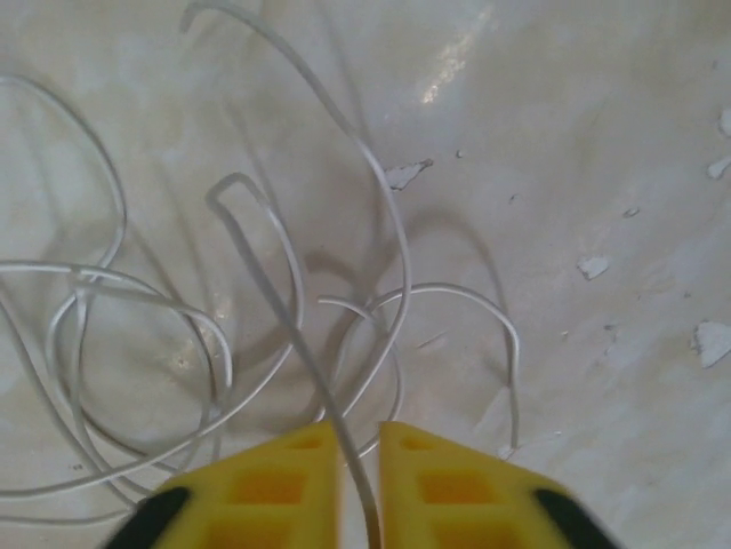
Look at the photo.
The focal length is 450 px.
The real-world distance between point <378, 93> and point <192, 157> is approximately 2 inches.
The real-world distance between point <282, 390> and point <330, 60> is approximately 3 inches.
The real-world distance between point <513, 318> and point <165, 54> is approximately 4 inches.
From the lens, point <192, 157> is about 4 inches away.
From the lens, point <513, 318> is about 5 inches away.
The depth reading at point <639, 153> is 4 inches.
